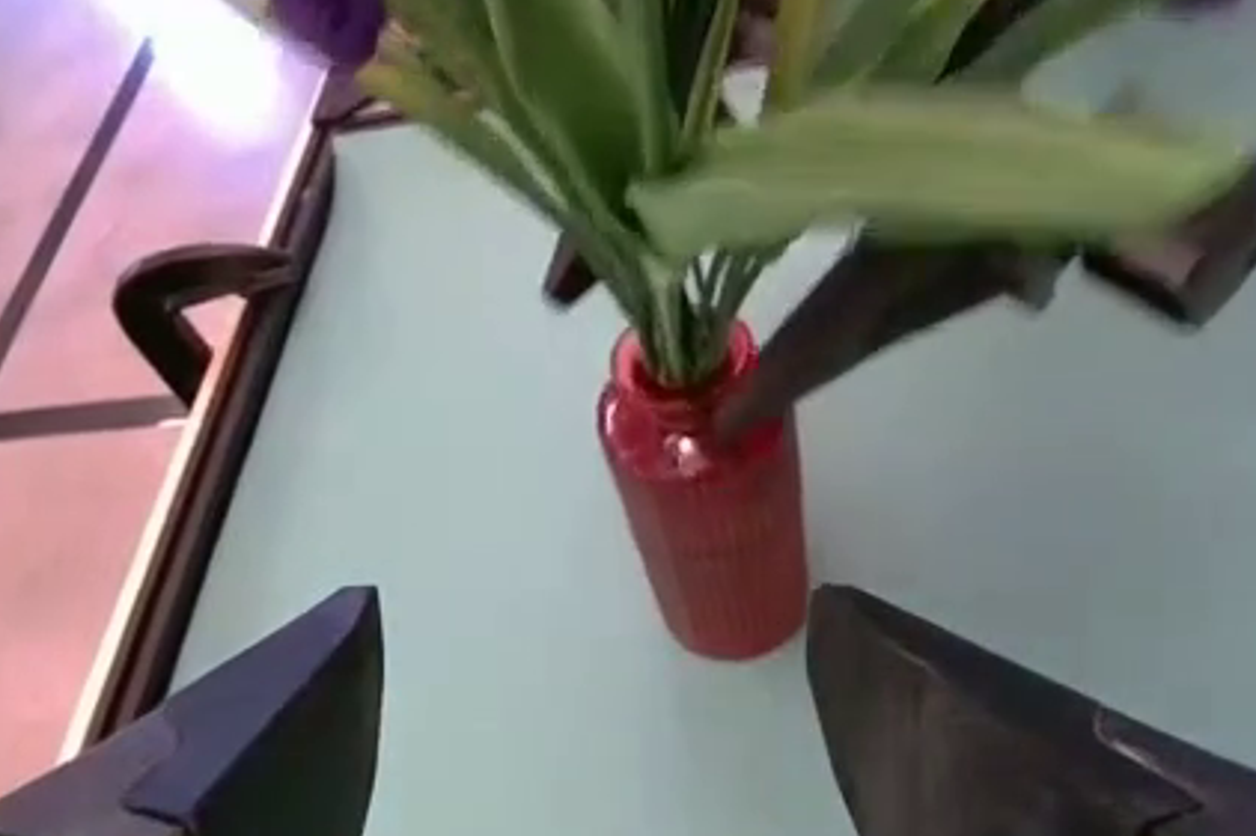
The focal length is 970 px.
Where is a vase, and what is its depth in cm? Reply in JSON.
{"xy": [715, 504], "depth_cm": 25.1}
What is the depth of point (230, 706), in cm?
7.5
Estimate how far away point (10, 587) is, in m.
1.620
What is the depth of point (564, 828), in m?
0.308
